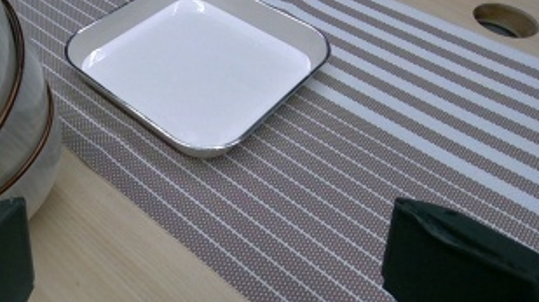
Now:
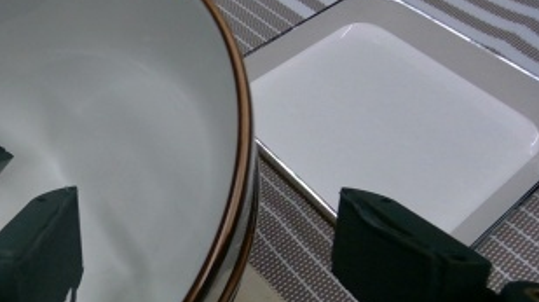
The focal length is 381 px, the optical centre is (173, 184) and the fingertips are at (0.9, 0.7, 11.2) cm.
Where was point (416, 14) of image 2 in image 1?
out of view
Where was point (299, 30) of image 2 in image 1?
[134, 4]
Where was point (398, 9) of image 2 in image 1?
out of view
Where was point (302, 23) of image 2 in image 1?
out of view
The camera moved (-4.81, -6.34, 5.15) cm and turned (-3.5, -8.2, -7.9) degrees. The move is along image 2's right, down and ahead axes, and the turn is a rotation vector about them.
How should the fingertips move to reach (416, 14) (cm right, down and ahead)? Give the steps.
In image 1: out of view, so can't triangulate
Depth ≈ 24.1 cm
Right of the camera ≈ 15.5 cm
Down from the camera ≈ -10.9 cm
Offset = (right, down, depth) - fingertips = (15.5, -10.9, 24.1) - (0.9, 0.7, 11.2) = (14.6, -11.6, 12.9) cm
Between the fingers? no
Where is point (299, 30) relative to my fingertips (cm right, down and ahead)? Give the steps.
In image 1: (134, 4)
Lens distortion: small
With the camera's turn undone = (134, 4) rotated by (3.5, 8.2, 7.9) degrees = (216, -25)
Parallax in x = 216 - 299 = -83 px
Pixels from centre = 216 - 173 = 43 px
Depth = (focal length × move right - pixels from centre × move ahead) / parallax = (381 × (-4.81) - 43 × 5.15) / (-83) = (-1832.61 - 221.45) / (-83) = -2054.06 / (-83) = 24.7 cm
Right of the camera = (x - centre x) × depth / focal length = (299 - 173) × 24.7 / 381 = 8.2 cm
Down from the camera = (y - centre y) × depth / focal length = (30 - 184) × 24.7 / 381 = -10.0 cm
Offset = (right, down, depth) - fingertips = (8.2, -10.0, 24.7) - (0.9, 0.7, 11.2) = (7.3, -10.7, 13.5) cm
Between the fingers? no
